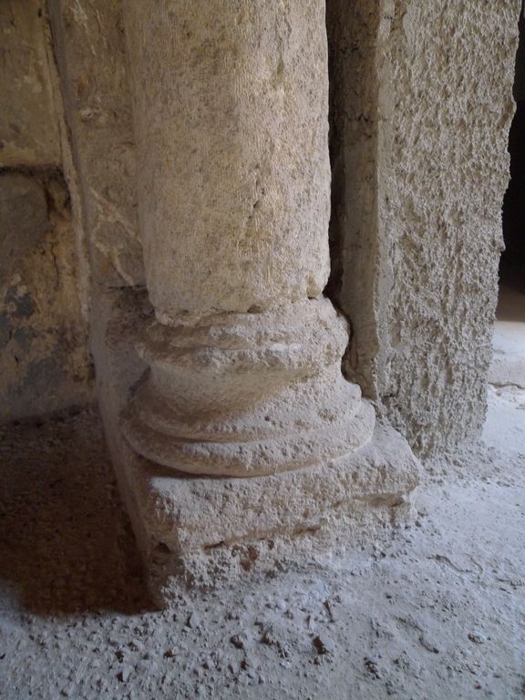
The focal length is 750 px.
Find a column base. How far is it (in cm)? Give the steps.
Position in the image: (241, 506)
Opposite edges: (113, 457), (403, 519)
Apparent span = √((403 - 113)² + (519 - 457)²) = 297 px
Actual span ≈ 48.0 cm
Depth = focal length · actual span / apparent span = 750 · 48.0 / 297 = 121.2 cm
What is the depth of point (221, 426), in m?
1.224
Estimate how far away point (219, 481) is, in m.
1.197
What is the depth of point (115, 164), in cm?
138.3
